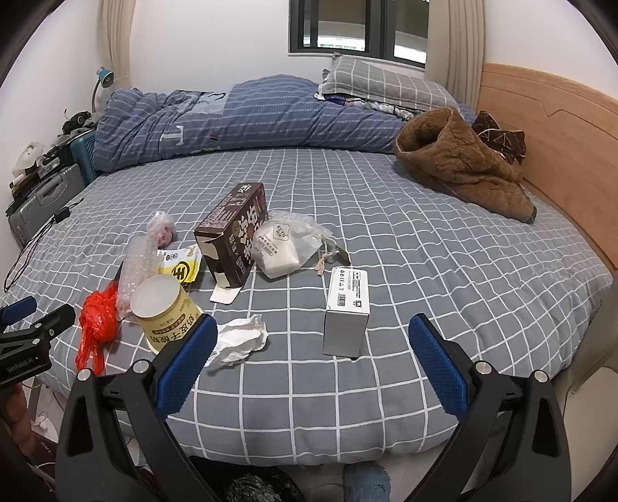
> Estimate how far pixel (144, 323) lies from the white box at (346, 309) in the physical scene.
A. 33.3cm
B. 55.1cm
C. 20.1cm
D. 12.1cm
C.
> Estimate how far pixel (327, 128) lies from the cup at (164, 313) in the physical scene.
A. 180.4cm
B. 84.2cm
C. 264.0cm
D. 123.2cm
B.
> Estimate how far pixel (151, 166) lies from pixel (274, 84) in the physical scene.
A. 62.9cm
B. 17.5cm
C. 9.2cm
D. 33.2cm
A.
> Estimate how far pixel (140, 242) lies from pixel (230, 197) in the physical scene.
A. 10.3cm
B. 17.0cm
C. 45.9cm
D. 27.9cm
B.
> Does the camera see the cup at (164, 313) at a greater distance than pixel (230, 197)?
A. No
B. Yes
A.
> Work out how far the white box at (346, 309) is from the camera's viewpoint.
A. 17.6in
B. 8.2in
B.
